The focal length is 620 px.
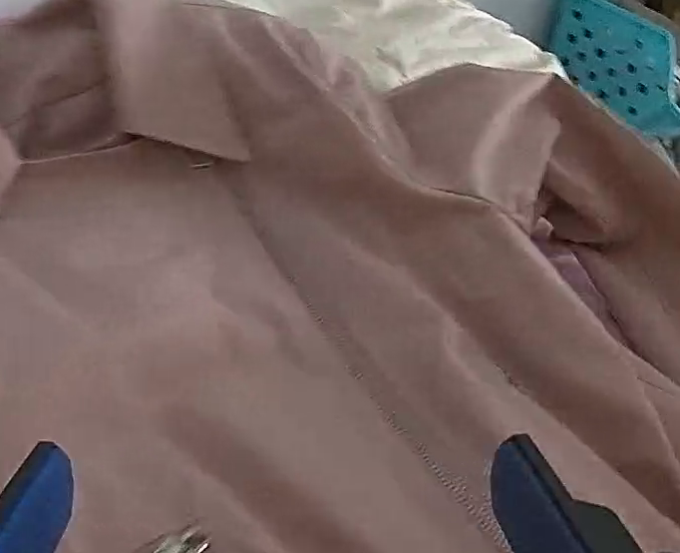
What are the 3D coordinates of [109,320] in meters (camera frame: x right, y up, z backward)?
(-0.105, -0.020, -0.266)

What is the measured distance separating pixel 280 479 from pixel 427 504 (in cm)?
6.0

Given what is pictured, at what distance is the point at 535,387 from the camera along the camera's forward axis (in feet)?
0.99

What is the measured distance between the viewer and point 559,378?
0.30 metres

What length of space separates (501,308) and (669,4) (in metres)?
1.14

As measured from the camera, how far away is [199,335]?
273 mm

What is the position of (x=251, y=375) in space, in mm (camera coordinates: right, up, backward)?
(-39, -44, -269)

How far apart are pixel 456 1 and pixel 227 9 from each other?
315 mm

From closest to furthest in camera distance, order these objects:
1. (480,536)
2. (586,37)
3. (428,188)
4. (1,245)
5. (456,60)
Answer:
1. (480,536)
2. (1,245)
3. (428,188)
4. (456,60)
5. (586,37)

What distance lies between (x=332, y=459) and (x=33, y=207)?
21.0 cm

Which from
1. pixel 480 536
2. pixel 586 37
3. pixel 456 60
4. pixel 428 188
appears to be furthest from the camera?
pixel 586 37

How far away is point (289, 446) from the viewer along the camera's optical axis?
24.4cm

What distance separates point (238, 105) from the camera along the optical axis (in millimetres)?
376

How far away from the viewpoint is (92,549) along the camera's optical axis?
190mm

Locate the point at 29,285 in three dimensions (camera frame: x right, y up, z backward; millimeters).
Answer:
(-148, -4, -267)

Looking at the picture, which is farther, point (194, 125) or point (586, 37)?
point (586, 37)

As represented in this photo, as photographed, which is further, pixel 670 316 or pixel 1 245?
pixel 670 316

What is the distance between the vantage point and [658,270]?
396mm

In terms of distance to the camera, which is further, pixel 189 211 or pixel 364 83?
pixel 364 83

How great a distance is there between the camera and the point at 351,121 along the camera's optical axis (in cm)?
37.2

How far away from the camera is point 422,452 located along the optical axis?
0.848 ft

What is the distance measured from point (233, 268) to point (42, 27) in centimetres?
22.0
